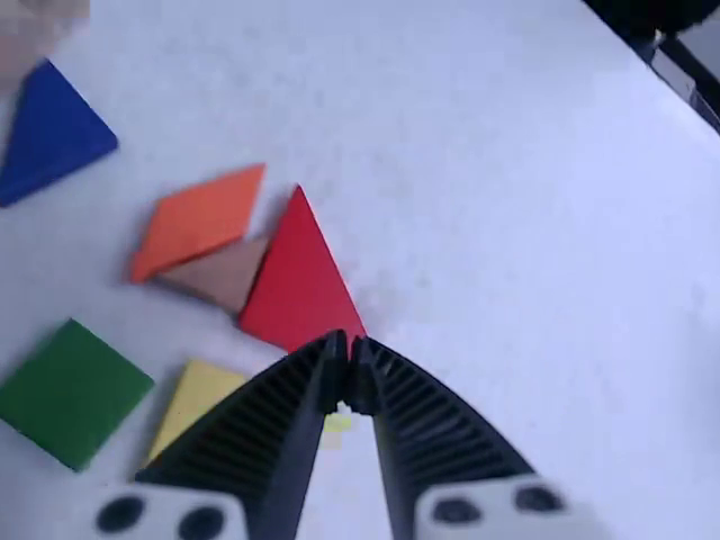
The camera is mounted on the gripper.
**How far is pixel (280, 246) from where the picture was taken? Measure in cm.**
about 21 centimeters

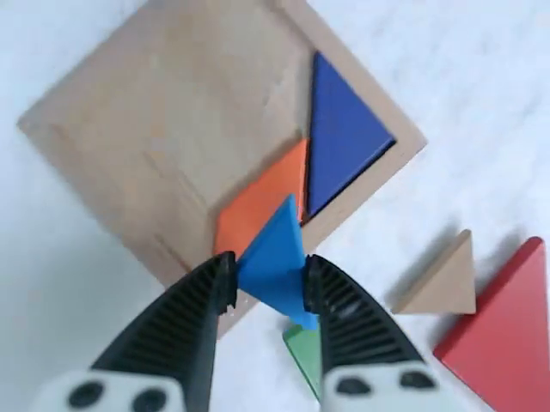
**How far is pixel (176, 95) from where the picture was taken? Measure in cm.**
about 16 centimeters

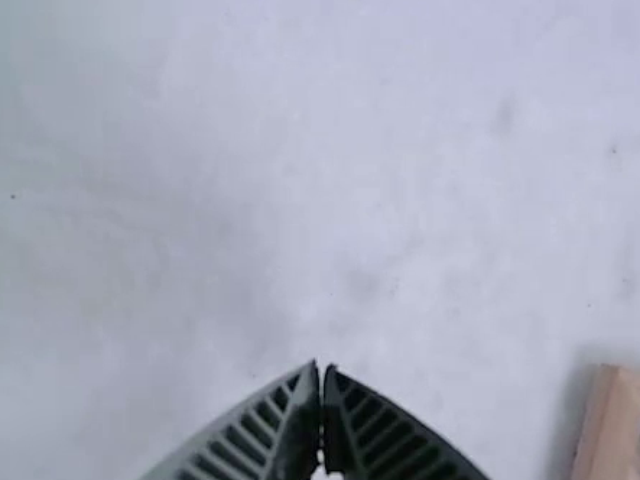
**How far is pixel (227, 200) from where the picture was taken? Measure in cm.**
about 16 centimeters

